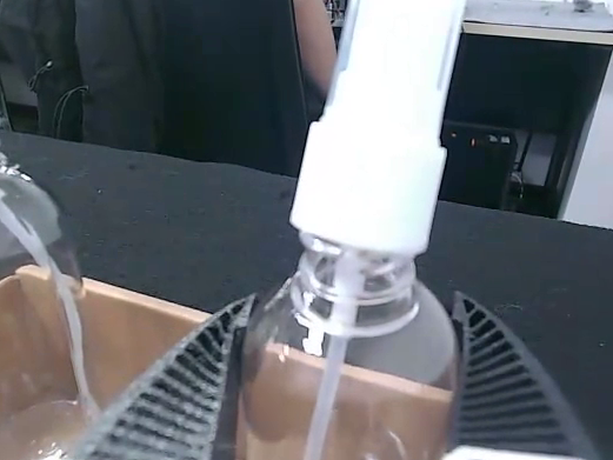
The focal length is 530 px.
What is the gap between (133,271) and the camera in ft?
0.830

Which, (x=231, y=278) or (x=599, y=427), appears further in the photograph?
(x=231, y=278)

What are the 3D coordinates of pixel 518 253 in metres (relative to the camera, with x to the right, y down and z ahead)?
(0.110, 0.012, 0.268)

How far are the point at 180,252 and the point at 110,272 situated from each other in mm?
33

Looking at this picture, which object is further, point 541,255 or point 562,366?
point 541,255

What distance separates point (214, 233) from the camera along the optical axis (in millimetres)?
280

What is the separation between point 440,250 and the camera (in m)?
0.270

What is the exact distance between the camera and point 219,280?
9.76 inches

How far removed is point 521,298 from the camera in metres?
0.239

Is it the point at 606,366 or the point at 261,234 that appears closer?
the point at 606,366

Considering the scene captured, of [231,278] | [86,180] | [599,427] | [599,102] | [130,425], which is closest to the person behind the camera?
[130,425]

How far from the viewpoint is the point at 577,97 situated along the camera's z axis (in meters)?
1.518

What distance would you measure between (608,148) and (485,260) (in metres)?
1.437

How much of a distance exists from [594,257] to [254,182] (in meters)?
0.195

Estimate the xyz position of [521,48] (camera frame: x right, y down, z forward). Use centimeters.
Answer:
(63.8, -53.8, 153.3)

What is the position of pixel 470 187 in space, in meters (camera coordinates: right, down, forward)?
(0.478, -0.124, 1.523)

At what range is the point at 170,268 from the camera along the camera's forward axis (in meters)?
0.254

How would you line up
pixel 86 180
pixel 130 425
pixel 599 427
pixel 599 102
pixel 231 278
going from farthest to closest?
pixel 599 102
pixel 86 180
pixel 231 278
pixel 599 427
pixel 130 425

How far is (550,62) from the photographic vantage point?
1.510m

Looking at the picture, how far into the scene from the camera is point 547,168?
64.19 inches

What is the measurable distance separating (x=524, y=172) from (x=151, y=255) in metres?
1.613

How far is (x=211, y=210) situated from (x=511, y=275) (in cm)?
16.3

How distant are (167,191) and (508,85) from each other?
1.515 m
